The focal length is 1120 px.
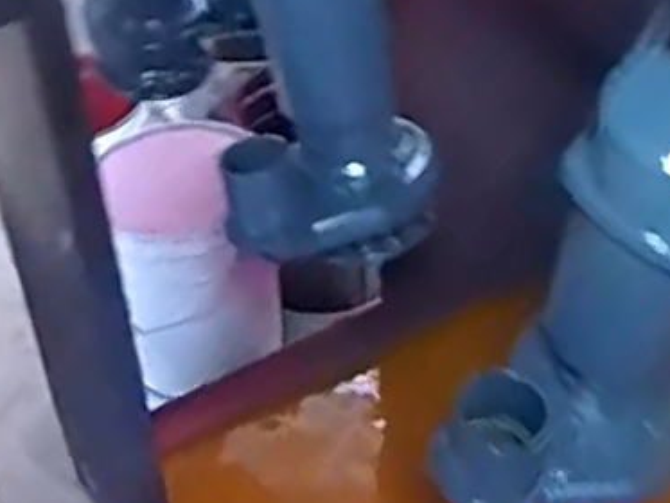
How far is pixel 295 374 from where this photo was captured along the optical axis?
1664 millimetres

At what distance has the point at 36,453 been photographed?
2.16 m

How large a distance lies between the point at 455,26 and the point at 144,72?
1.669 ft

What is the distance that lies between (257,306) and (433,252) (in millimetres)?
297

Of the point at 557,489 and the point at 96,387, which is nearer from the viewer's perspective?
the point at 557,489

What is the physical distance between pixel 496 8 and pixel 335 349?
567 millimetres

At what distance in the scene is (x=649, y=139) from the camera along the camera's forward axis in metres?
0.74

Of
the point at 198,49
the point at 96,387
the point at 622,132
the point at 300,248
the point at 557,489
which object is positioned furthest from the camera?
the point at 198,49

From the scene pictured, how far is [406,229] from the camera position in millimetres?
1165

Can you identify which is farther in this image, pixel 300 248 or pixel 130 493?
pixel 130 493

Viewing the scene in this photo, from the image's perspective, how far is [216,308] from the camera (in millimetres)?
1767

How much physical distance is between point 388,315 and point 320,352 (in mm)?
137

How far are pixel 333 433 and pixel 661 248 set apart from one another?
1254 mm

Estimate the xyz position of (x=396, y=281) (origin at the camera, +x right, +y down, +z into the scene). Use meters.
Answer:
(0.096, 0.046, 1.743)

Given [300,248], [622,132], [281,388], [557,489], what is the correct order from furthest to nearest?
[281,388]
[300,248]
[557,489]
[622,132]

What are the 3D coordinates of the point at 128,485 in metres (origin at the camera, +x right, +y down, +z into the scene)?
(-0.230, 0.261, 1.251)

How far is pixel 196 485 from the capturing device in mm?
2120

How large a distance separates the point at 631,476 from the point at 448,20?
97.6cm

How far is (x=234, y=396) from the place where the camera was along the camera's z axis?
5.360ft

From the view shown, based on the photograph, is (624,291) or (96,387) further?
(96,387)

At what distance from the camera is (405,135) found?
116.0 cm

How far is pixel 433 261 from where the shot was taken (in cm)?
171.3

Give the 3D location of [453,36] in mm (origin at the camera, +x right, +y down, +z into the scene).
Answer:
(182, -330, 1709)
